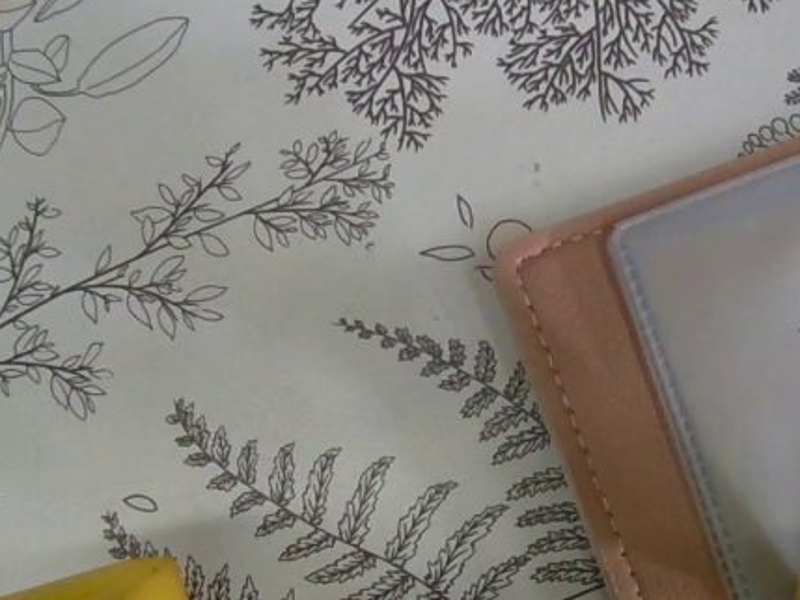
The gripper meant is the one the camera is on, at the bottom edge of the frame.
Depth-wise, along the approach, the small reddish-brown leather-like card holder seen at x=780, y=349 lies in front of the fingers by 17 millimeters.
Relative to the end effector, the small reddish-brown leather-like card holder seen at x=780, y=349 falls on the right.
